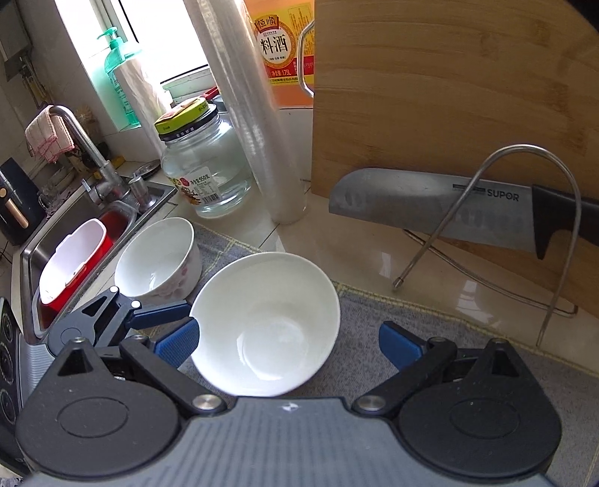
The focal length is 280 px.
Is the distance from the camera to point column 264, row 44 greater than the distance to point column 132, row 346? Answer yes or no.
yes
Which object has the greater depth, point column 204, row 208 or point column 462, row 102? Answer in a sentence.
Looking at point column 204, row 208 and point column 462, row 102, the one further back is point column 204, row 208.
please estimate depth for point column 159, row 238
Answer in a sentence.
The scene depth at point column 159, row 238 is 30.7 centimetres.
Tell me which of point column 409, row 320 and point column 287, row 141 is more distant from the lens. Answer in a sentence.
For point column 409, row 320 versus point column 287, row 141, the deeper object is point column 287, row 141.
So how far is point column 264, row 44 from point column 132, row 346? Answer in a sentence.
The distance of point column 264, row 44 from point column 132, row 346 is about 31.0 centimetres.
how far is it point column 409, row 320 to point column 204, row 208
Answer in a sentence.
The estimated distance from point column 204, row 208 to point column 409, row 320 is 28.6 centimetres.
